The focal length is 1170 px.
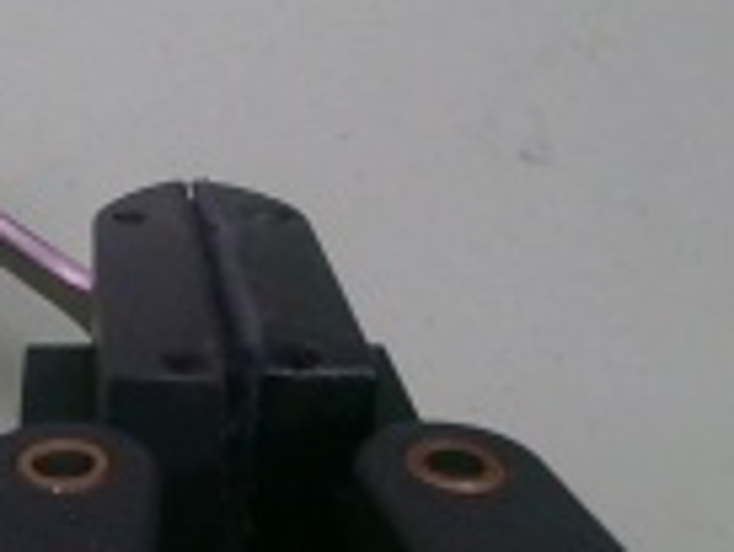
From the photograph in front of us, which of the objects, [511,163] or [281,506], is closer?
[281,506]

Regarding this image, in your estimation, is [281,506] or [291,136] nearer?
[281,506]

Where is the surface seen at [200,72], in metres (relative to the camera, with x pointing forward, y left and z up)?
(0.153, 0.022, 0.027)

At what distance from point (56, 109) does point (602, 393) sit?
0.081 metres

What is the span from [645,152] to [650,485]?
0.176 ft

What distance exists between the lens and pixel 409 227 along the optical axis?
0.527ft

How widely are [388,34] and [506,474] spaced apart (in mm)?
109

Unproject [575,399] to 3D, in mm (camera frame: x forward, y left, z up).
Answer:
(163, -26, -16)

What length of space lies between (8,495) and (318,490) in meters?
0.023

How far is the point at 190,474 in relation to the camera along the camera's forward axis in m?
0.078

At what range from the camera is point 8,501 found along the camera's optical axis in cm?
6.5

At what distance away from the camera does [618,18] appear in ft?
0.666

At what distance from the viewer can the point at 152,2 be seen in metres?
0.154

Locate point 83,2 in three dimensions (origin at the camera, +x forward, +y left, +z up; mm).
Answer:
(148, 37, 36)

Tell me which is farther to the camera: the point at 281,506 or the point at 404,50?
the point at 404,50

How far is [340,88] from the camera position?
16.5 cm

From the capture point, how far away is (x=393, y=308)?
153 mm

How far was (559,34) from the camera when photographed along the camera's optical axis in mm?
194

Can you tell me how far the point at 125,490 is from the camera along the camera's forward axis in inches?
2.66

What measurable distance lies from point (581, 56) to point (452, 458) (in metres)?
0.127

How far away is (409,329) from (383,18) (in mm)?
49
